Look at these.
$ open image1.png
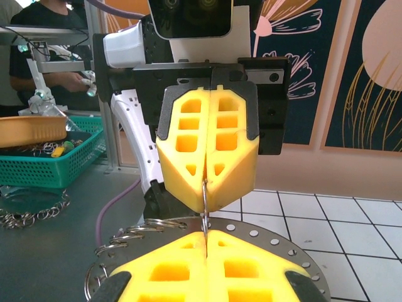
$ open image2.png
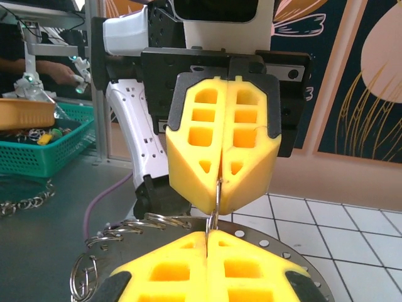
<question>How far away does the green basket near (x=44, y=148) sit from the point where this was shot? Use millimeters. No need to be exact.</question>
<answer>approx. 567 millimeters</answer>
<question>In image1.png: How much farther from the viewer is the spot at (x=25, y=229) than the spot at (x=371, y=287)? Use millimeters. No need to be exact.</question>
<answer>approx. 105 millimeters</answer>
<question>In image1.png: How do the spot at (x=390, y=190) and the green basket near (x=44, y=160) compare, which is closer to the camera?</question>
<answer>the green basket near (x=44, y=160)</answer>
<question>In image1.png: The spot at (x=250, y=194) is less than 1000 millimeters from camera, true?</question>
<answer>yes</answer>
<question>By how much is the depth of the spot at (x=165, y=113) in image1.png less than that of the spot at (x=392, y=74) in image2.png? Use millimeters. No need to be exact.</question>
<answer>461 millimeters</answer>
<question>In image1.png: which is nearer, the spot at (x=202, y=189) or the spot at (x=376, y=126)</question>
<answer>the spot at (x=202, y=189)</answer>
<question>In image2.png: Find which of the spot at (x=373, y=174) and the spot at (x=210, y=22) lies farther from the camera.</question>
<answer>the spot at (x=373, y=174)</answer>
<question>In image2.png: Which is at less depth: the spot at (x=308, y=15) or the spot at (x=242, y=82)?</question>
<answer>the spot at (x=242, y=82)</answer>
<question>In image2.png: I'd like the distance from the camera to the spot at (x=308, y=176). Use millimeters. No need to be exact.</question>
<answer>approx. 722 millimeters</answer>
